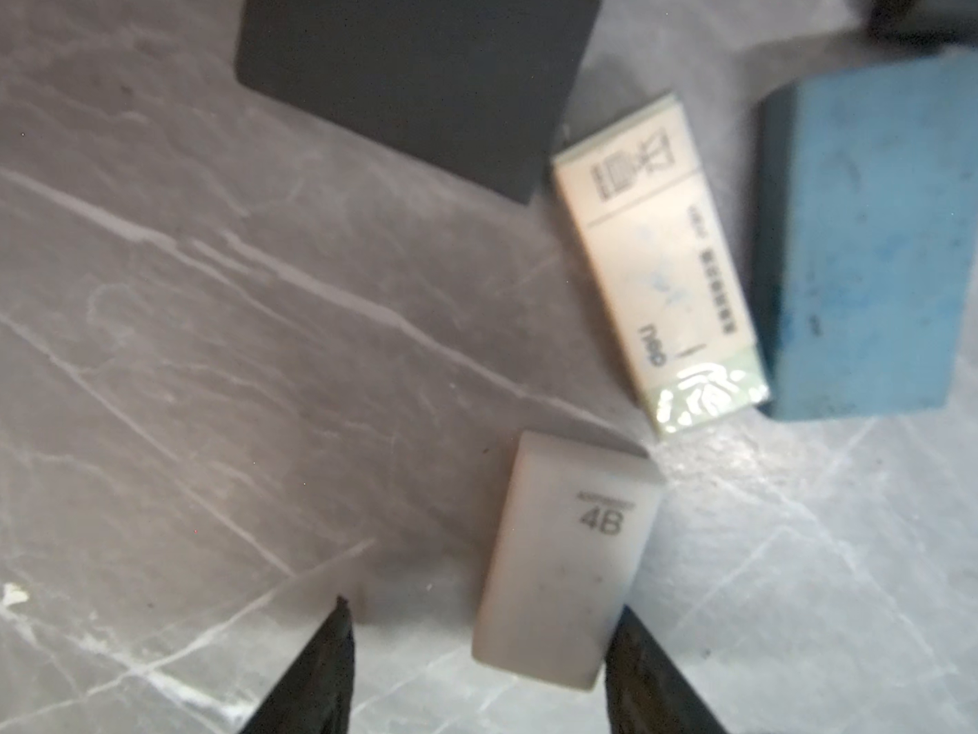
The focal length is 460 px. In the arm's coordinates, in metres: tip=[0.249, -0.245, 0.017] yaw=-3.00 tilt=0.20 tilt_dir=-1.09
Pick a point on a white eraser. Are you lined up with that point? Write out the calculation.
White eraser: pixel (566, 565)
Where the gripper would land: (482, 632)
Gap right in the image ≈ 0.015 m
Gap up in the image ≈ 0.021 m
Image right, in the arm's axes = (cos(yaw), sin(yaw)) = (cos(-3.00), sin(-3.00)) = (-0.990, -0.141)
Image up, in the arm's axes = (-sin(yaw), cos(yaw)) = (0.141, -0.990)
Move = gap right · image right + gap up · image up = 0.015 · (-0.990, -0.141) + 0.021 · (0.141, -0.990) = (-0.012, -0.023) m
Target = tip + move = (0.249, -0.245) + (-0.012, -0.023) = (0.237, -0.268) m
Length of the move = √((-0.012)² + (-0.023)²) = 0.026 m
Lined up (within 0.02 m)? 0.026 ≥ 0.02, so no
